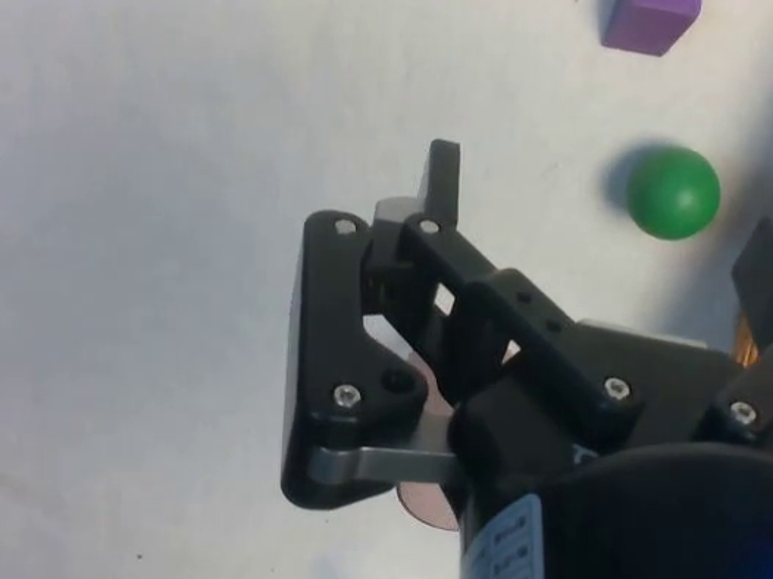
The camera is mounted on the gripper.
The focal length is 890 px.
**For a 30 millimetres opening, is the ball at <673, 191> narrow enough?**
no

